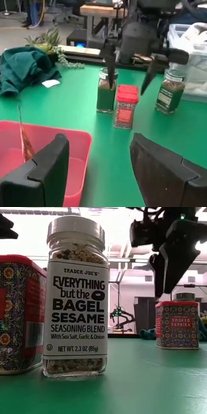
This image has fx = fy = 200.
L/R offset to the green-topped jar at (106, 90) from the tips?
Options: left by 52 mm | right by 52 mm
right by 52 mm
How far does the arm still need to advance before the fingertips are even with the green-topped jar at (106, 90)?
Options: 170 mm | 36 mm | 370 mm | 78 mm
370 mm
